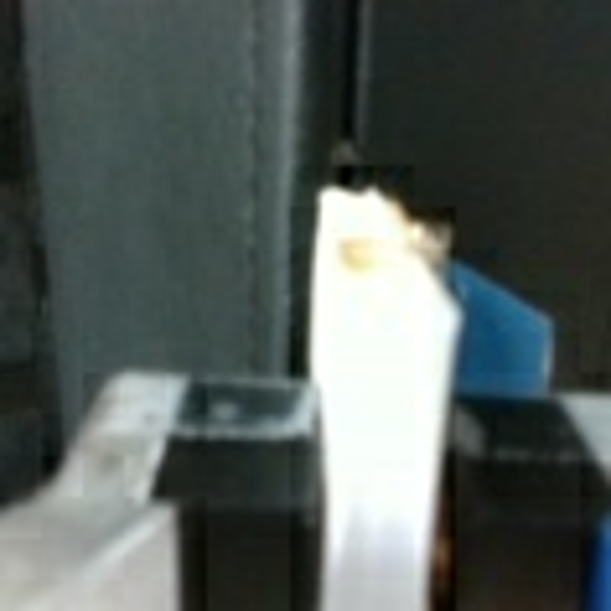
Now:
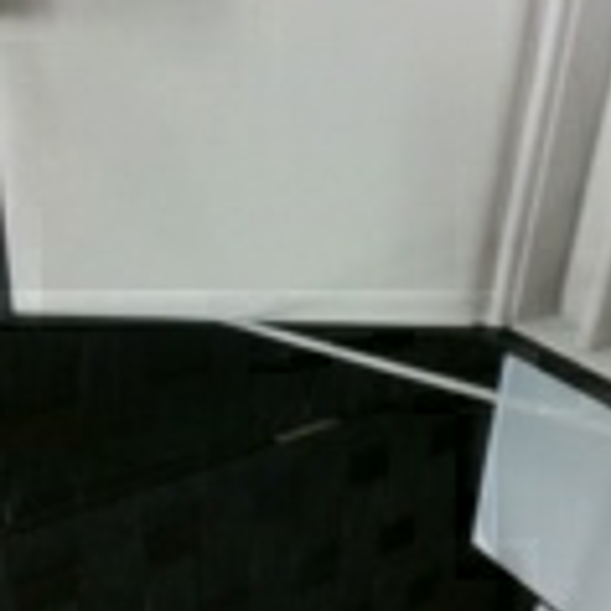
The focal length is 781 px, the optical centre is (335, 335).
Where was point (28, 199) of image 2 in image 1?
out of view
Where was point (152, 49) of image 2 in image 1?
out of view
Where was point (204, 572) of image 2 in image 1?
out of view
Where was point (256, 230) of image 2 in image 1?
out of view
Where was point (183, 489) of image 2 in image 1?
out of view
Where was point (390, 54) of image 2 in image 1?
out of view
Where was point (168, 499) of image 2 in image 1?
out of view
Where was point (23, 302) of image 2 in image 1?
out of view
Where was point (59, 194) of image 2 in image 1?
out of view
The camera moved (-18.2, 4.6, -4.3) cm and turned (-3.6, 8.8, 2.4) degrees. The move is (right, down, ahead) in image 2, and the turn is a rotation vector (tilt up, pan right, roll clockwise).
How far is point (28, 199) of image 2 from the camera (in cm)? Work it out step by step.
In image 1: out of view, so can't triangulate
Estimated depth ~ 26.0 cm
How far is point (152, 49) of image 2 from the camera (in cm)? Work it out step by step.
In image 1: out of view, so can't triangulate
Estimated depth ~ 24.2 cm
